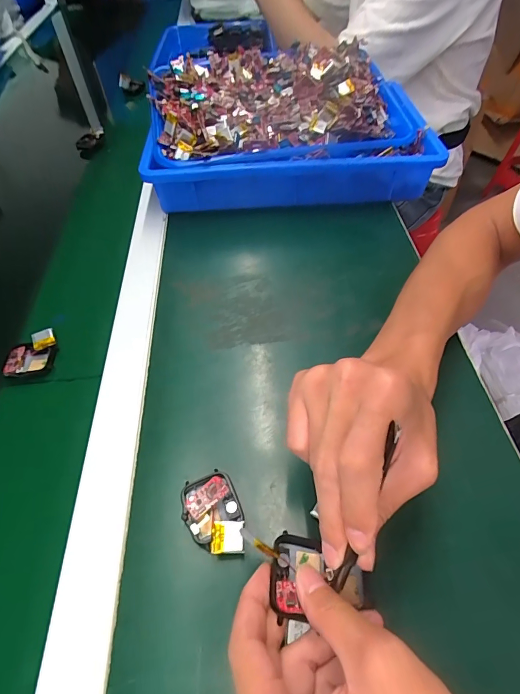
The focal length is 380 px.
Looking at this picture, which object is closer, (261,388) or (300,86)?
(261,388)

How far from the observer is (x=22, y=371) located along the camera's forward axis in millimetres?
347

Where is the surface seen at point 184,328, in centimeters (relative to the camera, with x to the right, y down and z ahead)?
(-7.6, -1.9, 37.7)

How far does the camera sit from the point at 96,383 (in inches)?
14.01

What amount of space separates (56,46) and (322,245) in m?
1.419

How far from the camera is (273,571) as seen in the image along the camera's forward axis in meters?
0.219

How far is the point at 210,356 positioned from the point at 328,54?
0.462 m

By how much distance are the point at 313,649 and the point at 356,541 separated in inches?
2.69

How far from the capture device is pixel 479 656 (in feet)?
0.712

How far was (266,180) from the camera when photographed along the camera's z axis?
1.510 feet

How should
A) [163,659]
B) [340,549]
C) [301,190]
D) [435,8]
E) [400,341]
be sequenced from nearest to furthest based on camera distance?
[340,549]
[163,659]
[400,341]
[301,190]
[435,8]

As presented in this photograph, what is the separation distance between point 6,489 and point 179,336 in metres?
0.207

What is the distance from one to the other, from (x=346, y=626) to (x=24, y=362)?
0.335m

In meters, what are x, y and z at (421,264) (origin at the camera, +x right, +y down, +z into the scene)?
(0.154, -0.079, 0.360)

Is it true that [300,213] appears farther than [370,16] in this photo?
No

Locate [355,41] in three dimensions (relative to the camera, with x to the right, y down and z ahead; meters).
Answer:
(0.140, -0.446, 0.552)

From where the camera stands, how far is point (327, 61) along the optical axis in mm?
507

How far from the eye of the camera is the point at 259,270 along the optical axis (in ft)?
1.423

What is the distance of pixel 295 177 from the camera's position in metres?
0.460

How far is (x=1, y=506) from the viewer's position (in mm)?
338

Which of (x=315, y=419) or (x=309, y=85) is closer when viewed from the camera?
(x=315, y=419)

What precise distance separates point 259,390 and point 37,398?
0.207m

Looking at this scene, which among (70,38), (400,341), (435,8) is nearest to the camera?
(400,341)
